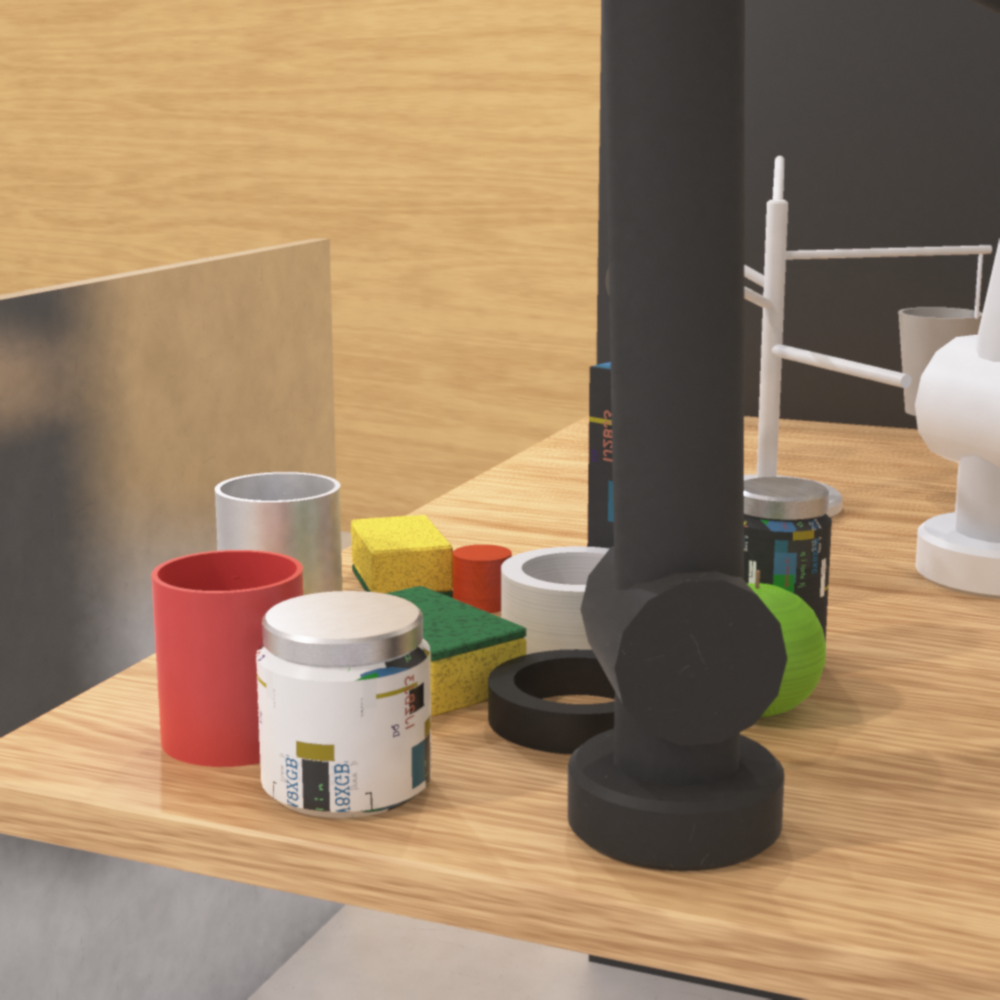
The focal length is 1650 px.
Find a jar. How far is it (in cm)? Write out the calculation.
Pixel: (344, 703)
Endpoints: (340, 591), (349, 817)
Apparent size = √((349 - 340)² + (817 - 591)²) = 226 px
True size ≈ 12.0 cm
Distance from the camera = focal length × true size / apparent size = 1650 × 12.0 / 226 = 87.6 cm
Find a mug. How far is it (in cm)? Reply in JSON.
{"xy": [215, 650], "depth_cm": 87.4}
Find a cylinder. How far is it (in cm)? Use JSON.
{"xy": [479, 575], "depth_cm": 113.9}
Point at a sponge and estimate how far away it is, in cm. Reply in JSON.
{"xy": [401, 555], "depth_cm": 115.8}
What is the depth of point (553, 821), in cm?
82.5
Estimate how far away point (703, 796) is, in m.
0.770
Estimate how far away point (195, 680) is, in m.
0.881
